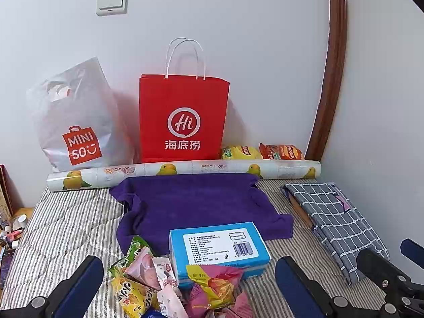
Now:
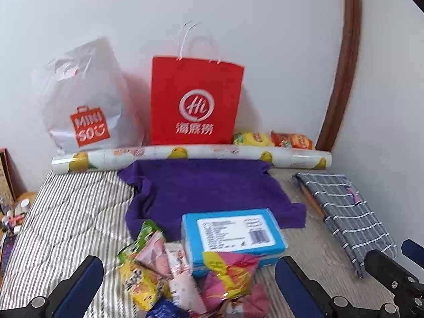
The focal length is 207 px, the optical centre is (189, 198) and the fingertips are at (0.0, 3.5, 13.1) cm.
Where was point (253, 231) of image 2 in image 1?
[237, 244]
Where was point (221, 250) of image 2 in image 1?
[205, 263]
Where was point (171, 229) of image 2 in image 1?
[159, 244]
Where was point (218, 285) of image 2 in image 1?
[201, 296]
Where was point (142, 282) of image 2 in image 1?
[131, 294]
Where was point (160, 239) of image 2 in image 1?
[148, 254]
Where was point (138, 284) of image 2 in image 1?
[128, 296]
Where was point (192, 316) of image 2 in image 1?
out of view
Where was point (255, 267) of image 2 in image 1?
[238, 279]
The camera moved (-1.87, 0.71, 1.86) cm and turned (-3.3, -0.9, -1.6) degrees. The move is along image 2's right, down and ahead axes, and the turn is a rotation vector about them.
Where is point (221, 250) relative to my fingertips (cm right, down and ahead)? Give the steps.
Same point in image 1: (205, 263)
Lens distortion: small
Without the rotation = (205, 263) rotated by (3.3, 0.9, 1.6) degrees = (206, 251)
Shift in x = 206 - 221 = -15 px
Pixels from centre = 206 - 189 = 17 px
Depth = (focal length * move right - pixels from centre * move ahead) / shift = (207 * (-1.87) - 17 * 1.86) / (-15) = (-387.09 - 31.62) / (-15) = -418.71 / (-15) = 27.9 cm
Right of the camera ~ 4.4 cm
Down from the camera ~ 7.2 cm
From the fingertips = (right, down, depth) - fingertips = (4.4, 7.2, 27.9) - (0.0, 3.5, 13.1) = (4.4, 3.7, 14.8) cm
Between the fingers? no
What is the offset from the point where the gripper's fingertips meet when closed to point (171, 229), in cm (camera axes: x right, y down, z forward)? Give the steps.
Same point in image 1: (159, 244)
Lens distortion: small
Without the rotation = (159, 244) rotated by (3.3, 0.9, 1.6) degrees = (162, 231)
Shift in x = 162 - 171 = -9 px, too small to triangulate
Depth ~ 34.5 cm
Right of the camera = (x - centre x) * depth / focal length = (171 - 189) * 34.5 / 207 = -3.0 cm
Down from the camera = (y - centre y) * depth / focal length = (229 - 198) * 34.5 / 207 = 5.2 cm
From the fingertips = (right, down, depth) - fingertips = (-3.0, 5.2, 34.5) - (0.0, 3.5, 13.1) = (-3.0, 1.7, 21.4) cm
Between the fingers? no
